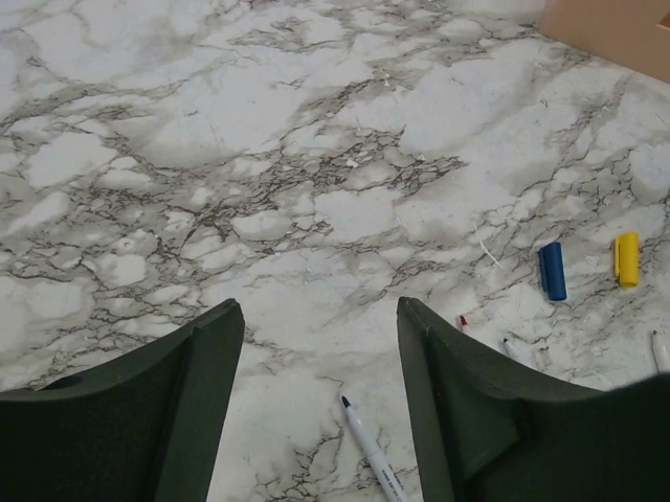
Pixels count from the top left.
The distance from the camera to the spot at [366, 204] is 30 centimetres.
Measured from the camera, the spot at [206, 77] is 32 centimetres away.
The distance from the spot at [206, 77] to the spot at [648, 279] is 37 centimetres.
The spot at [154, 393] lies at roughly 8 centimetres from the camera.
